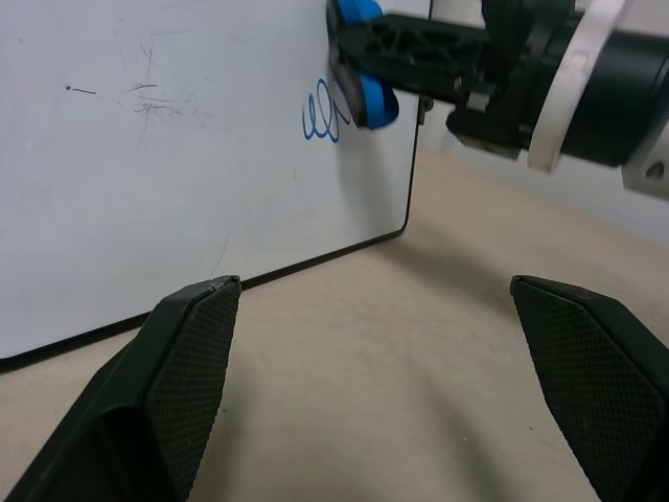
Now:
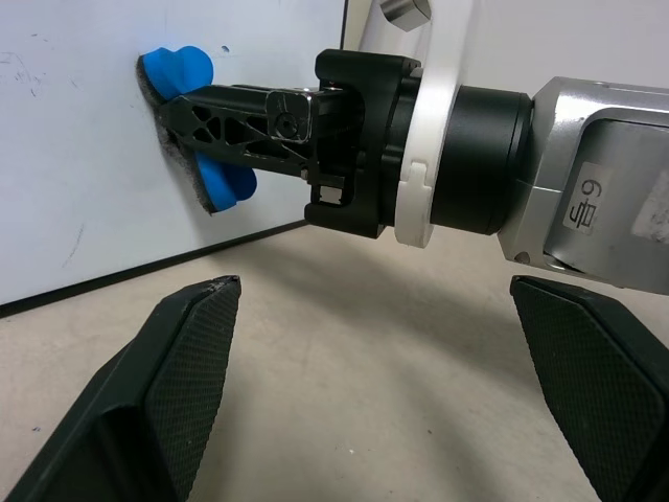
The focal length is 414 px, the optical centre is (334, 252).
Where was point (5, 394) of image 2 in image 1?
hidden
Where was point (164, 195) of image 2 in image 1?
[293, 195]
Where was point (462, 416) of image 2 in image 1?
hidden
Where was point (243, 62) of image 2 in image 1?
hidden
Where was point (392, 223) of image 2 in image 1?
moved
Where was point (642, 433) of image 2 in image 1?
on the gripper
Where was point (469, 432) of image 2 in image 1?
hidden
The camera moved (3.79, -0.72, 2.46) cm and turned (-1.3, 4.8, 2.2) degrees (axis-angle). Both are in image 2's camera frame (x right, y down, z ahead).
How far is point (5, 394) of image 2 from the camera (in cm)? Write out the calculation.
Match in image 1: hidden, so can't triangulate
Depth by eye ≈ 13.1 cm
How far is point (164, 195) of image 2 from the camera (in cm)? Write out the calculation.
Match in image 1: (293, 195)
Lens distortion: small
With the camera's turn undone = (293, 195) rotated by (1.3, -4.8, -2.2) degrees = (255, 187)
Disparity in x = 255 - 164 = 91 px
Pixels from centre = 255 - 334 = -79 px
Depth = (focal length * move right - pixels from centre * move ahead) / disparity = (414 * 3.79 - (-79) * 2.46) / 91 = (1569.06 - (-194.34)) / 91 = 1763.4 / 91 = 19.4 cm
